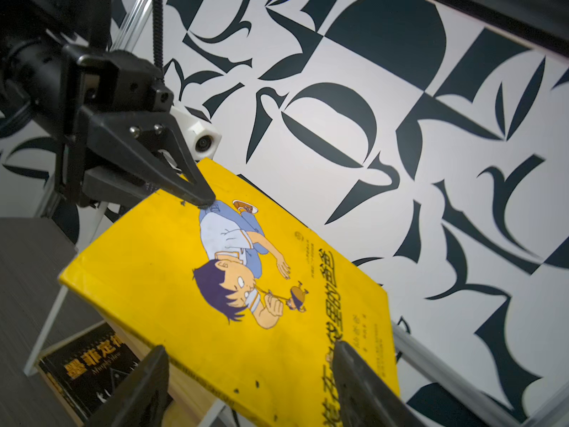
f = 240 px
Which of these is closer to the viewer: pixel [14, 210] or pixel [258, 312]?
pixel [258, 312]
Estimate the distance between the camera and pixel [138, 252]. Answer in inches.
4.7
What's the range from the camera to pixel [487, 302]? Answer in inches.
19.7
Depth reading at pixel [279, 104]? Answer in inches.
22.2
How far is pixel [279, 104] away from pixel [533, 403]? Answer in inches.
28.4
I want to know how far pixel [14, 210] is from pixel [121, 223]. Answer in inches.
33.6
Which object, pixel [533, 403] or pixel [121, 223], has more distance to the camera?
pixel [533, 403]
